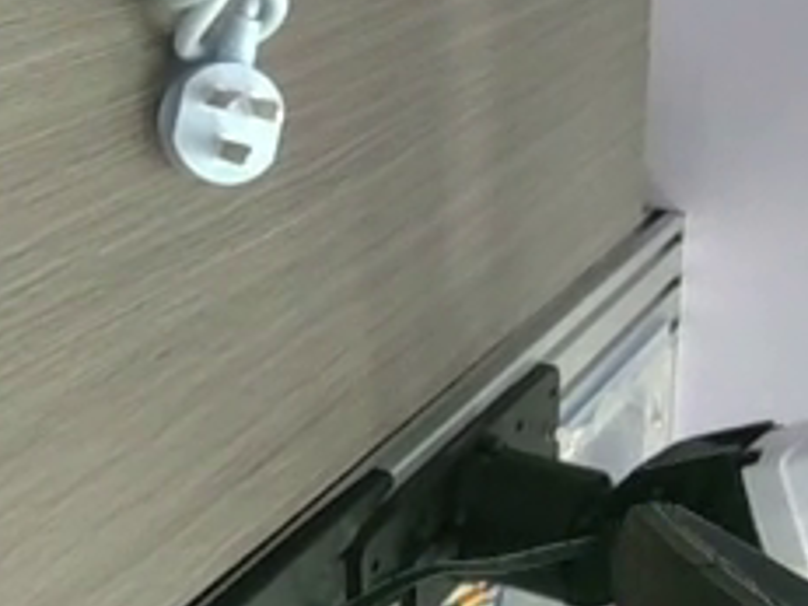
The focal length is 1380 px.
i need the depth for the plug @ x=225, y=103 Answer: 40.2 cm.
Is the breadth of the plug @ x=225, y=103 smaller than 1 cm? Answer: Nope.
